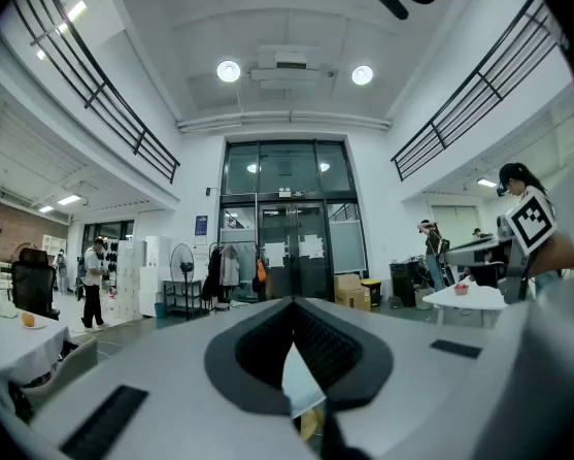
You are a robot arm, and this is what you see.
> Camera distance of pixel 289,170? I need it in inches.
Pixel 289,170 sits about 159.9in away.
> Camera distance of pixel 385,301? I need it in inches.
Pixel 385,301 sits about 112.4in away.
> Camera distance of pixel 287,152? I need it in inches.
Pixel 287,152 sits about 164.7in away.
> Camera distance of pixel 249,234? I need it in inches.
Pixel 249,234 sits about 140.8in away.
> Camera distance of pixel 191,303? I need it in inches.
Pixel 191,303 sits about 106.7in away.
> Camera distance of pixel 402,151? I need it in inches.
Pixel 402,151 sits about 134.6in away.
